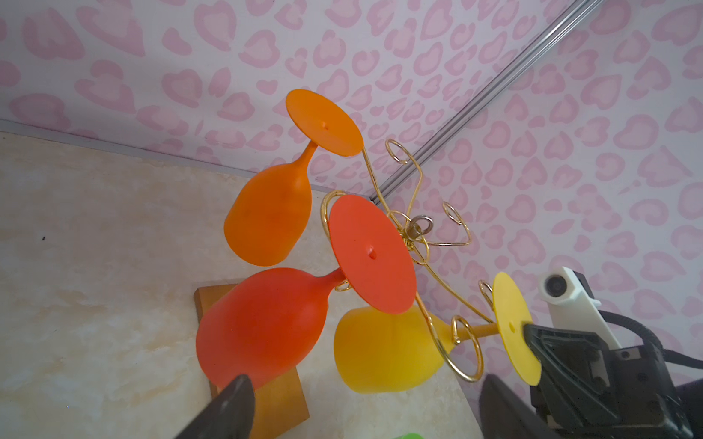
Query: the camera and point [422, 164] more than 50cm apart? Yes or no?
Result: Yes.
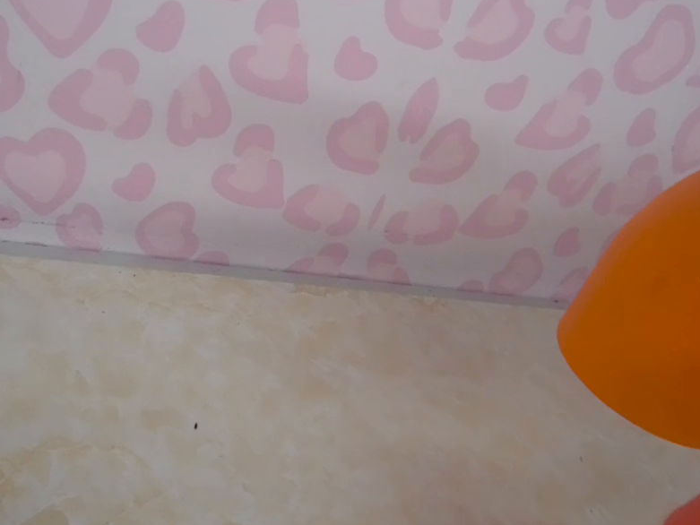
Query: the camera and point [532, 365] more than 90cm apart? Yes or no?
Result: No.
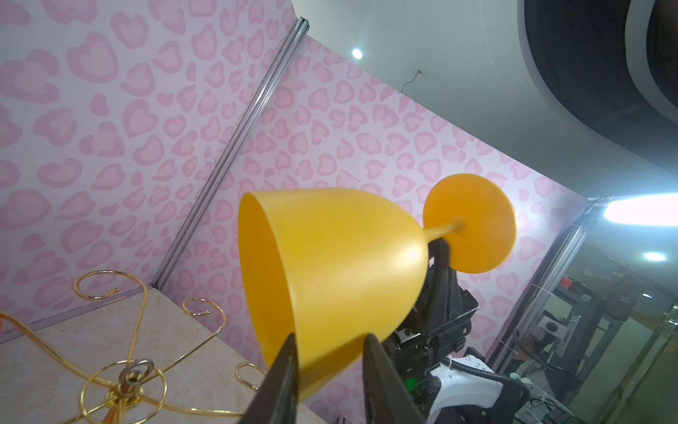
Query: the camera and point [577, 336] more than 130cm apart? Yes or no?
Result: No.
